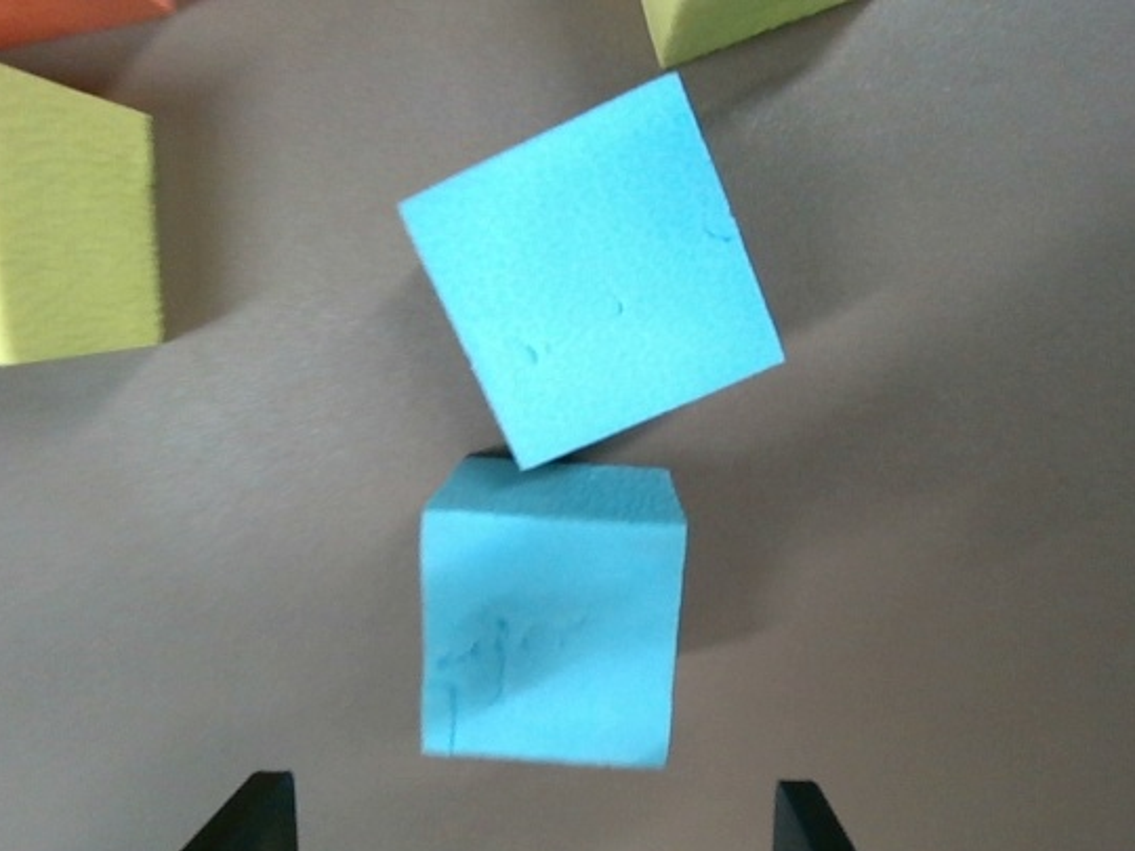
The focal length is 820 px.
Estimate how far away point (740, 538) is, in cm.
23.9
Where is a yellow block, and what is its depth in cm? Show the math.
Position in the image: (30, 177)
Edges: (34, 78), (34, 360)
Size in the image = 360 - 78 = 282 px
Physical size ≈ 5.9 cm
Depth = focal length * physical size / size in the image = 820 * 5.9 / 282 = 17.2 cm
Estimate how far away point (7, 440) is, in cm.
23.8
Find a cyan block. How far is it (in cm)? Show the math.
Position in the image: (553, 562)
Edges: (423, 604), (676, 620)
Size in the image = sqrt((676 - 423)^2 + (620 - 604)^2) = 254 px
Physical size ≈ 5.7 cm
Depth = focal length * physical size / size in the image = 820 * 5.7 / 254 = 18.4 cm
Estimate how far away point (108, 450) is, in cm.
23.8
